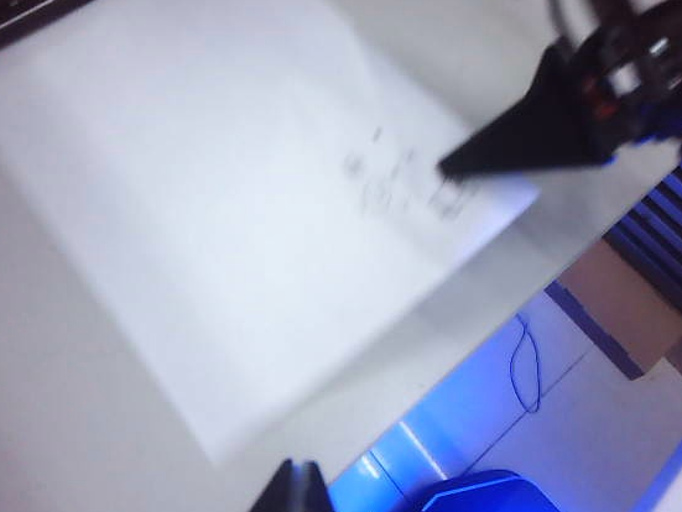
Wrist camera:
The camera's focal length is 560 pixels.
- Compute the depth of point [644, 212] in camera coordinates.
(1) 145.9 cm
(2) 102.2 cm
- 2
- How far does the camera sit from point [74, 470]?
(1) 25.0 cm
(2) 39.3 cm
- 1
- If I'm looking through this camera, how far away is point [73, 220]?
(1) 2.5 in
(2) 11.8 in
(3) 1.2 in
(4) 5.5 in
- 2
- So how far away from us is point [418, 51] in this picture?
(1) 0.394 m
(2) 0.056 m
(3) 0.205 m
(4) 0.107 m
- 1
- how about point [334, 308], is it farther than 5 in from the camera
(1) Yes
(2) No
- 1
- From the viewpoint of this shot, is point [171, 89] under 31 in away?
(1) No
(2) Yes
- 2
